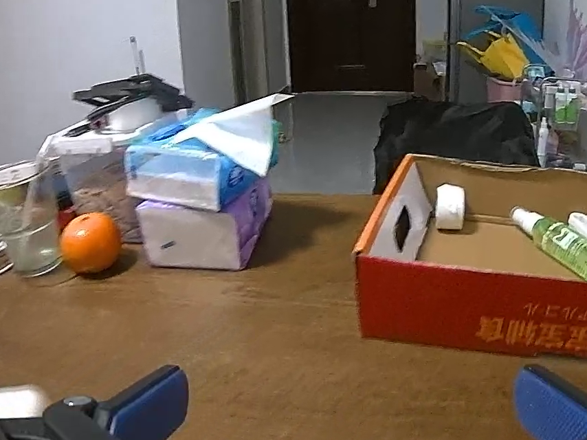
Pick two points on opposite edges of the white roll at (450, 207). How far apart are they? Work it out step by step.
Actual size ≈ 4.6 cm
Opposite edges: (448, 230), (453, 185)
Apparent size = sqrt((453 - 448)^2 + (230 - 185)^2) = 45 px
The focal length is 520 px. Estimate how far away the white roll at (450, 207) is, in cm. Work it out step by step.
Depth = focal length * actual size / apparent size = 520 * 4.6 / 45 = 53.2 cm
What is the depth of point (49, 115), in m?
2.676
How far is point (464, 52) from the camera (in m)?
2.717
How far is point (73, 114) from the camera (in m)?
2.665
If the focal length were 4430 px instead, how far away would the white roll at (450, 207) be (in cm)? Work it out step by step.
Depth = focal length * actual size / apparent size = 4430 * 4.6 / 45 = 452.8 cm
